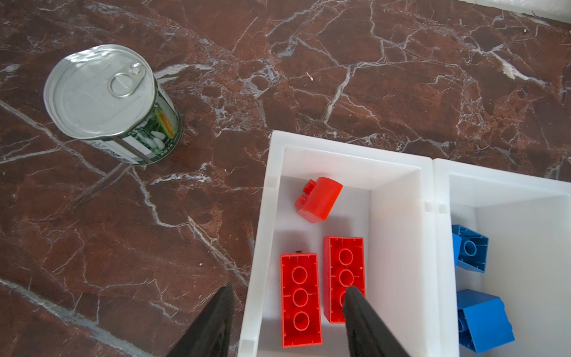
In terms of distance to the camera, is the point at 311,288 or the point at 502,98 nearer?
the point at 311,288

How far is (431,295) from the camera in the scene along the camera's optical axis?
141mm

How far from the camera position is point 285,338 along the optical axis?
17.7 centimetres

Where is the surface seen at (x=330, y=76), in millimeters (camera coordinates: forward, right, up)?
(262, 55, 114)

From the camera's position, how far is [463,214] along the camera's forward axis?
23.8cm

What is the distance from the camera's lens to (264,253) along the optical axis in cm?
13.7

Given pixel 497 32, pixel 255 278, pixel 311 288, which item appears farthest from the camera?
pixel 497 32

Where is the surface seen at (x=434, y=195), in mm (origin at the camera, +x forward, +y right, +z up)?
(156, 106, -11)

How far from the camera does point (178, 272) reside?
0.201 meters

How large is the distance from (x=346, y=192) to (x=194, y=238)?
0.507 ft

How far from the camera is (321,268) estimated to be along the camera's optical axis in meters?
0.211

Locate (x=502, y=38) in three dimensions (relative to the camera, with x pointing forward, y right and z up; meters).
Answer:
(0.306, 0.310, 0.187)

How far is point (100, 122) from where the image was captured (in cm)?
16.3

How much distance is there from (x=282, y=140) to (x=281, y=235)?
0.318 ft

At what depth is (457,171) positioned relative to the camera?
0.161 m

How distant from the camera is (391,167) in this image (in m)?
0.165

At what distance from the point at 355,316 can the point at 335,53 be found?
27.3cm

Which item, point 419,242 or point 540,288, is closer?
point 419,242

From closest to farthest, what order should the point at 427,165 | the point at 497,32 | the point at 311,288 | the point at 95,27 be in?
the point at 427,165 < the point at 311,288 < the point at 95,27 < the point at 497,32

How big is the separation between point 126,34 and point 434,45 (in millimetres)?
383

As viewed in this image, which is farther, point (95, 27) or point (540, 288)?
point (95, 27)

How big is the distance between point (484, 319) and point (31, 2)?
21.22 inches
